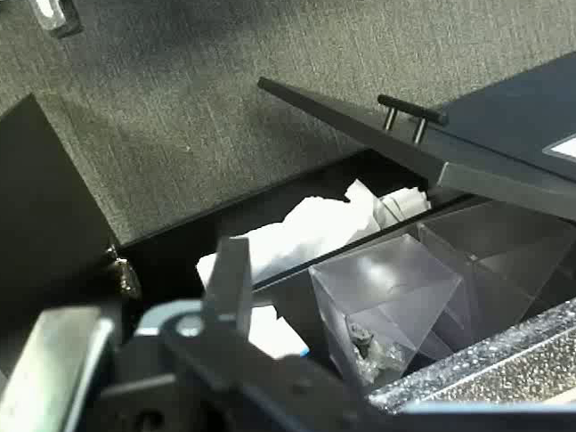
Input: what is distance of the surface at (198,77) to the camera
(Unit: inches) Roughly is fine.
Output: 50 in.
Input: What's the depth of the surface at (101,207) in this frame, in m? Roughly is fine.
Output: 1.29 m.
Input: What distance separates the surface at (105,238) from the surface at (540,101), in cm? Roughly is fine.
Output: 82 cm.
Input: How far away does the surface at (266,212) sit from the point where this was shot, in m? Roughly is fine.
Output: 1.29 m.
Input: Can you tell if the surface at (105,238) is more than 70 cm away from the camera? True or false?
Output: True.
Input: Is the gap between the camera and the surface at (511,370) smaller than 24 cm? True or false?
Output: False.
